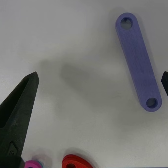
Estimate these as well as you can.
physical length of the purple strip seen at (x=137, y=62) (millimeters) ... 87
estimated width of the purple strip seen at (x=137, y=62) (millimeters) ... 19
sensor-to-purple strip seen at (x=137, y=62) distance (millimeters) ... 133
